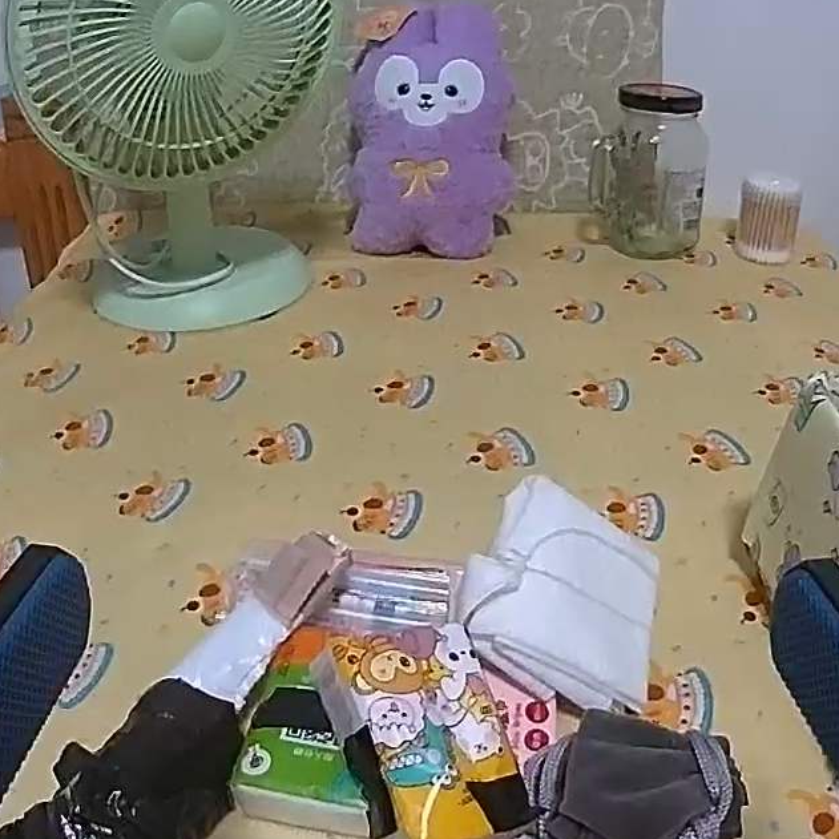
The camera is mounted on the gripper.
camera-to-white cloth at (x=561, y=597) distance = 274mm
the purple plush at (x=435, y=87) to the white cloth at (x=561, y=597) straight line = 472mm
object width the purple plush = 122mm
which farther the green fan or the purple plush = the purple plush
